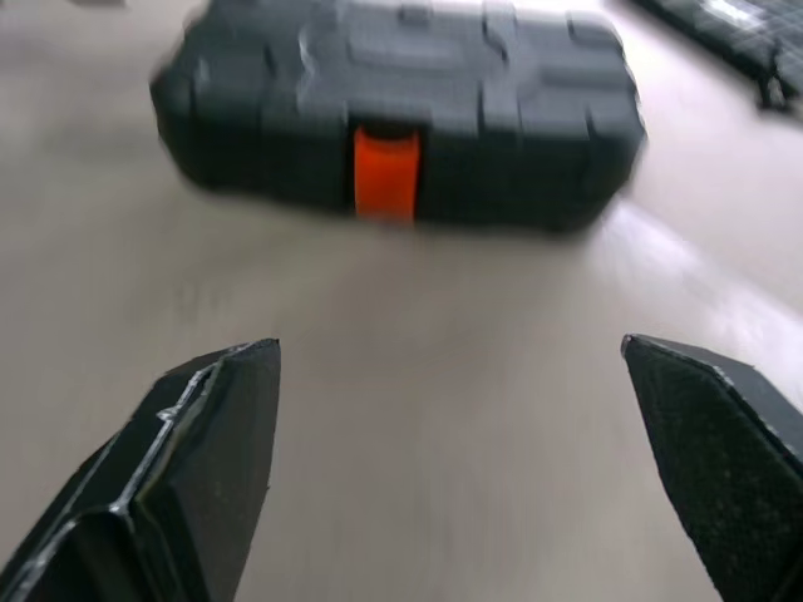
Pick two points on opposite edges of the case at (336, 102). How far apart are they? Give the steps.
Physical size ≈ 23.8 cm
Endpoints: (150, 89), (642, 125)
Size in pixels = √((642 - 150)² + (125 - 89)²) = 493 px
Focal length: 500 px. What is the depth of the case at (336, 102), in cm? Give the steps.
Depth = focal length · physical size / size in pixels = 500 · 23.8 / 493 = 24.1 cm
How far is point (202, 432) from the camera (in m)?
0.063
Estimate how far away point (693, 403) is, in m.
0.076
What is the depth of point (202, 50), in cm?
24.8
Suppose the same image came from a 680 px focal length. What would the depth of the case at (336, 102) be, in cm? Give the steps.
Depth = focal length · physical size / size in pixels = 680 · 23.8 / 493 = 32.8 cm
